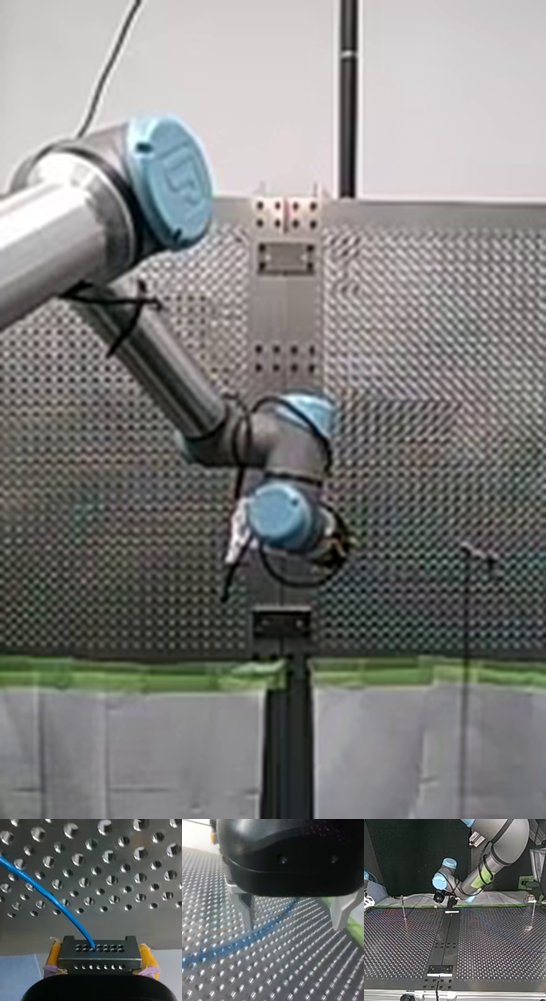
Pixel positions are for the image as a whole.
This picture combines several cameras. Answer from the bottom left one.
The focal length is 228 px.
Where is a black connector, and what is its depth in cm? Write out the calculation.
Position in the image: (99, 953)
Edge pixels: (58, 955), (140, 955)
Size in the image = 140 - 58 = 82 px
Actual size: about 4.0 cm
Distance = focal length * actual size / size in the image = 228 * 4.0 / 82 = 11.1 cm
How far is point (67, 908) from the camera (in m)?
0.188
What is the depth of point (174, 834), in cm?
13.4
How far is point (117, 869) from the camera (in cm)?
15.5
